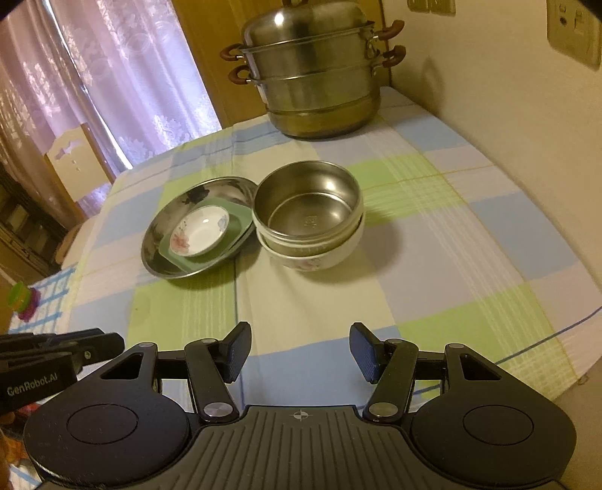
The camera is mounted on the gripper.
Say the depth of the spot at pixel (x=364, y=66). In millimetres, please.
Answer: 423
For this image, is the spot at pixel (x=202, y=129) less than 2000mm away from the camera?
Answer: yes
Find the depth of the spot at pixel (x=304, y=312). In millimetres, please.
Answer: 312
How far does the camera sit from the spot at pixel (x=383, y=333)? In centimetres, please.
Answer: 27.5
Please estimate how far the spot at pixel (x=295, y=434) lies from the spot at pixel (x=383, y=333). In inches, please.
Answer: 9.6
